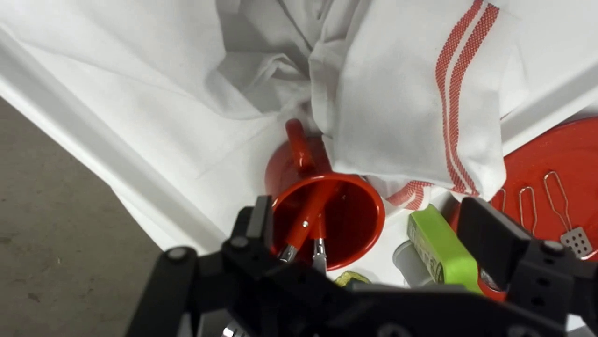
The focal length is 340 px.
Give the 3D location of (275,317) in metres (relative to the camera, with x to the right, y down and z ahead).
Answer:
(-0.006, 0.041, 0.095)

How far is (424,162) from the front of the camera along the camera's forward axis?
19.9 cm

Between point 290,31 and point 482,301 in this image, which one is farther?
point 290,31

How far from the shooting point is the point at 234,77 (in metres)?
0.24

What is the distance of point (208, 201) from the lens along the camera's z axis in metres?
0.33

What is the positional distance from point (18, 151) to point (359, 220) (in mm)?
1176

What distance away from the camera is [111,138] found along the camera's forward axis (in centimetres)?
28.4

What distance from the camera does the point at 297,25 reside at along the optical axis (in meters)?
0.25

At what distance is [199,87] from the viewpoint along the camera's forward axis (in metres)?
0.20

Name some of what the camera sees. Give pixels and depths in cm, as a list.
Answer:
- fork (311, 218): 26.2 cm
- knife (319, 254): 26.7 cm
- red cup (369, 234): 26.3 cm
- crumpled white towel (396, 103): 21.3 cm

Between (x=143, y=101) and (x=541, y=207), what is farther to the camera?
(x=541, y=207)

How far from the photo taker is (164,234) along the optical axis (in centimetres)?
33.6

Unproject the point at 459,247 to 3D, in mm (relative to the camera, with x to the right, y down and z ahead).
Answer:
(143, 70, 303)

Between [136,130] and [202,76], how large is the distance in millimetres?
113

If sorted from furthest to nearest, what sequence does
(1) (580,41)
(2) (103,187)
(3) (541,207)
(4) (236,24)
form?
1. (2) (103,187)
2. (3) (541,207)
3. (1) (580,41)
4. (4) (236,24)

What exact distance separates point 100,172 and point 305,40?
19.4 cm

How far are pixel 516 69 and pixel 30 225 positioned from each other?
143.5 centimetres

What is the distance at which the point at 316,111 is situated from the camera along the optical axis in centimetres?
23.6
